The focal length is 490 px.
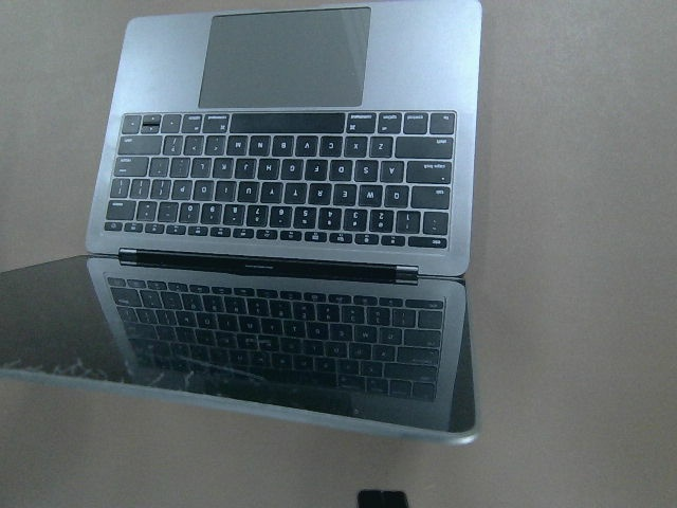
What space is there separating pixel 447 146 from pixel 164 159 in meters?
0.226

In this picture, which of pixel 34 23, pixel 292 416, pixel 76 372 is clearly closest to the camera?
pixel 292 416

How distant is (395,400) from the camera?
15.6 cm

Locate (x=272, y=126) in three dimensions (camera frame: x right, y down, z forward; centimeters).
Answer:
(-5.3, -9.9, 38.4)

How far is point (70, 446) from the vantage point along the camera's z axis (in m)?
0.381

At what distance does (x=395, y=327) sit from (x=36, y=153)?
38.5 cm

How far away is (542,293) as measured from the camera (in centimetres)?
32.8

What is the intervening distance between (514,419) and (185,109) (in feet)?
1.123

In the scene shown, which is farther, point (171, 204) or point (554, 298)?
point (171, 204)

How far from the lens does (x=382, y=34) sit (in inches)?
14.96

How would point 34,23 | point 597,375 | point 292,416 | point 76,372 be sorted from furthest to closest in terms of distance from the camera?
point 34,23 → point 597,375 → point 76,372 → point 292,416

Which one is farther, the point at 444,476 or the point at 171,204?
the point at 171,204

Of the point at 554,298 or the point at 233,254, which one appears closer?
the point at 554,298

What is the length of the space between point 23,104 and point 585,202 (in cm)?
48.8

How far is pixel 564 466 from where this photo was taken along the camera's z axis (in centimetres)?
30.6

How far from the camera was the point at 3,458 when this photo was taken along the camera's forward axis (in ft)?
1.284

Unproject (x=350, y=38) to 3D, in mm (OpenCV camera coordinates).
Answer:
(9, -168, 385)

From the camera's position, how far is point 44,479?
1.247 ft

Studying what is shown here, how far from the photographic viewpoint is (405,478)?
1.066 feet

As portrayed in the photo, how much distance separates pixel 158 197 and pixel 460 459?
0.979 feet

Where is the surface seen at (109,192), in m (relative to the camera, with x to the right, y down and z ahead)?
(-0.192, -0.050, 0.407)

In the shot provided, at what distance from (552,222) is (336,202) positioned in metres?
0.151

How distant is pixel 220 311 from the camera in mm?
254
